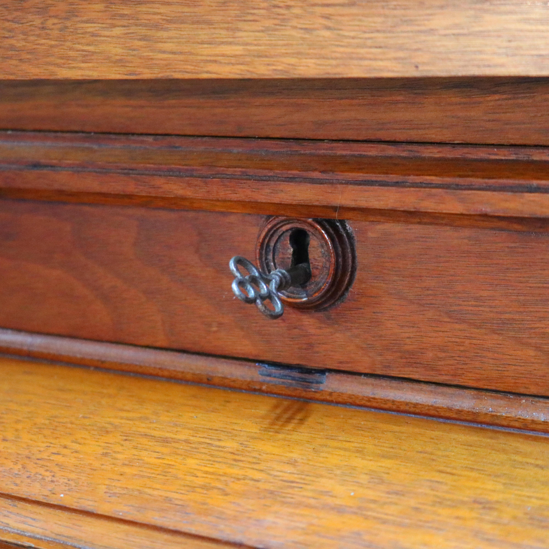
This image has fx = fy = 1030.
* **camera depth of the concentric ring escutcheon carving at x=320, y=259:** 381 mm.
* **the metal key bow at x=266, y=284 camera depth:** 364 mm.
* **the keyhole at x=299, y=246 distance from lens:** 389 mm.
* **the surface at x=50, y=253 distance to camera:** 433 mm.
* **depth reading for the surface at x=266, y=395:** 407 mm.
